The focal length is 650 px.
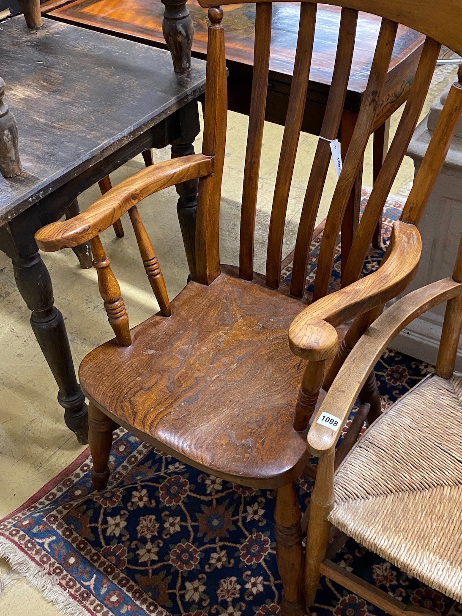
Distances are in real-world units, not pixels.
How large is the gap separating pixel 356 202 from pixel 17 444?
1105 mm

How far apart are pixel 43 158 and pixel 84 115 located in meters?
0.16

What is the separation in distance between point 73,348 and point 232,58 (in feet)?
3.05

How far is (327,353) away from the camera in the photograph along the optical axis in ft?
2.81

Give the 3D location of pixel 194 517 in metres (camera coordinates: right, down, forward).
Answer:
(-0.08, 0.48, 1.51)

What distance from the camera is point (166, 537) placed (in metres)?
1.48

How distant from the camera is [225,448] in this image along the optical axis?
1.09 m

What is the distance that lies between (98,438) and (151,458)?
263 millimetres

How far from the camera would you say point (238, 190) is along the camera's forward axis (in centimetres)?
247

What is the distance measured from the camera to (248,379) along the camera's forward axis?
4.04 feet

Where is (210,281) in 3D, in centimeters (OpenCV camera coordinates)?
(-4, -6, 146)

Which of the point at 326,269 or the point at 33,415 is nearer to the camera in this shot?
the point at 326,269

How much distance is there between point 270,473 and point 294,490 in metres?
0.11

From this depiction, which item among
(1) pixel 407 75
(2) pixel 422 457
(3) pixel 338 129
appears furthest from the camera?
(1) pixel 407 75

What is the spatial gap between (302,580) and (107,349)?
22.9 inches

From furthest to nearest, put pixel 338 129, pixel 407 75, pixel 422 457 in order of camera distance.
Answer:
pixel 407 75, pixel 338 129, pixel 422 457

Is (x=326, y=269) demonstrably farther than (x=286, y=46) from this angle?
No

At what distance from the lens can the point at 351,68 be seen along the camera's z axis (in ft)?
4.75

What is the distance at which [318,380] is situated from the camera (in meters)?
0.99

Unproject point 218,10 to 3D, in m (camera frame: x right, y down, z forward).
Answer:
(-0.02, -0.55, 1.18)

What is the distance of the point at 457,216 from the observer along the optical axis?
1545mm

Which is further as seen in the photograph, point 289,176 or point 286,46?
point 286,46

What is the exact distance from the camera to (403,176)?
2462 millimetres
